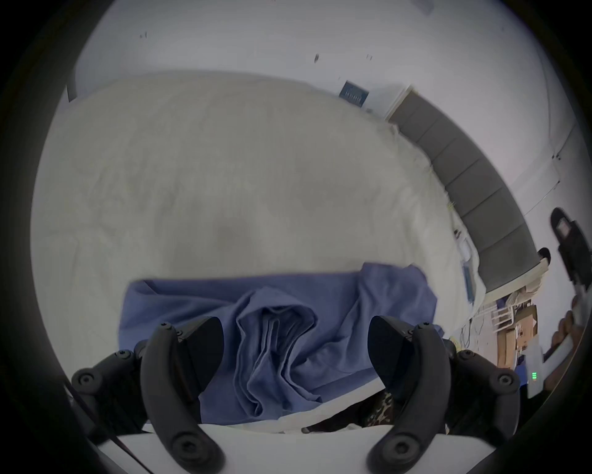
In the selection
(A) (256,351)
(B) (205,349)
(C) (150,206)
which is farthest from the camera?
(C) (150,206)

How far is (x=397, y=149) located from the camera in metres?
0.587

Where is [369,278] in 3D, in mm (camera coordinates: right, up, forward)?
(95, -53, 213)

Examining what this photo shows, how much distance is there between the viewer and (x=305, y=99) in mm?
527

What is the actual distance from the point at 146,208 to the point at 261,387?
250mm

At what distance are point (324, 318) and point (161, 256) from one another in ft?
0.659

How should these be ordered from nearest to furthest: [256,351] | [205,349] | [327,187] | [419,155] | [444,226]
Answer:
1. [205,349]
2. [256,351]
3. [327,187]
4. [444,226]
5. [419,155]

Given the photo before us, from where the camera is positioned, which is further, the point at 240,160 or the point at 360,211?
the point at 360,211

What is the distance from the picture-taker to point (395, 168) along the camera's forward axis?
1.573ft

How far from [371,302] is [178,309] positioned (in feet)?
0.726

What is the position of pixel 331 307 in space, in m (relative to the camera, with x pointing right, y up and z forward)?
(0.041, -0.082, 0.190)

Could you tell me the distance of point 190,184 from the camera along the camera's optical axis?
0.696ft

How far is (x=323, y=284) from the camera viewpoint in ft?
0.665

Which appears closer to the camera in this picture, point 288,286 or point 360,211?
point 288,286

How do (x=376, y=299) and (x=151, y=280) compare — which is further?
(x=376, y=299)

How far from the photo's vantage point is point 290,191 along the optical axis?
0.900 feet

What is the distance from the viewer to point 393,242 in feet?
1.051

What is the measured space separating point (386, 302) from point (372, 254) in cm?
9.8

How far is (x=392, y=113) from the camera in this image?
2.726 feet

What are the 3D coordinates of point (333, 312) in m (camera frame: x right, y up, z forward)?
(0.043, -0.087, 0.189)

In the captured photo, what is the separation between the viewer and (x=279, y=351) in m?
0.149

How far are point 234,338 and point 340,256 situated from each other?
7.23 inches

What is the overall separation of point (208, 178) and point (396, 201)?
0.413 meters
